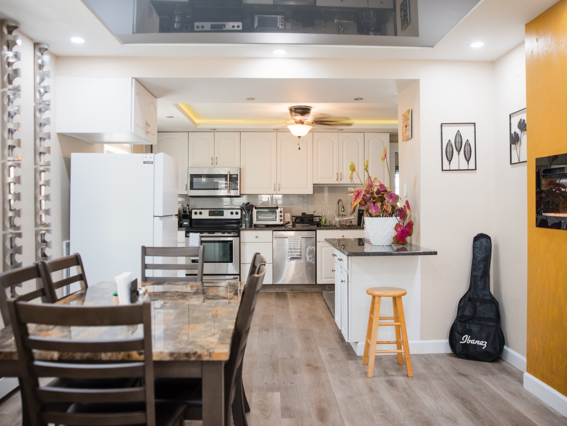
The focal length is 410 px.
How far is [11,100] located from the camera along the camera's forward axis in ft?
8.57

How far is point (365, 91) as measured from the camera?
12.2 feet

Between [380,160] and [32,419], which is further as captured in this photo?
[380,160]

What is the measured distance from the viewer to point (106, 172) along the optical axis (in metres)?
3.19

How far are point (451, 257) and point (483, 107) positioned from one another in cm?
123

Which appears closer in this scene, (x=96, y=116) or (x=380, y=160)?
(x=96, y=116)

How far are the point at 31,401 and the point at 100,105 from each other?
8.14ft

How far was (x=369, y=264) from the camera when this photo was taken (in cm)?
321

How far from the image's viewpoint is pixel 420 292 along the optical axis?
10.7ft

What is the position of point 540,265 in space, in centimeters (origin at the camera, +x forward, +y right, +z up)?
(247, 156, -32)

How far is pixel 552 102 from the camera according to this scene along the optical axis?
2.35m

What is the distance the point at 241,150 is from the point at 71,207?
3064 mm

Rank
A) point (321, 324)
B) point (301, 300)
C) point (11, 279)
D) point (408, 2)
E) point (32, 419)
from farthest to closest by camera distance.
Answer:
point (301, 300) → point (321, 324) → point (408, 2) → point (11, 279) → point (32, 419)

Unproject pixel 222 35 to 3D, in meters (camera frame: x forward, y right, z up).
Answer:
(2.78, -0.42, 1.20)

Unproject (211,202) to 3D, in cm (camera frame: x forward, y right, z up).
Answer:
(630, -111, 16)

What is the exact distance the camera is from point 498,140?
3195 millimetres

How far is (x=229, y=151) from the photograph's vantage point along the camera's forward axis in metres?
5.95

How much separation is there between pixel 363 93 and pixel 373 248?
148 cm

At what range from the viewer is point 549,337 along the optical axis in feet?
7.86

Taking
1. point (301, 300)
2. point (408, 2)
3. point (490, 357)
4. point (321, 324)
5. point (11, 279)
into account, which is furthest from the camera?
point (301, 300)

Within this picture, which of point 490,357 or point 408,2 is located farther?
point 490,357

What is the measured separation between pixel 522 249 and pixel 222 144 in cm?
419

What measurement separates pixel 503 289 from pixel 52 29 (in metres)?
3.71
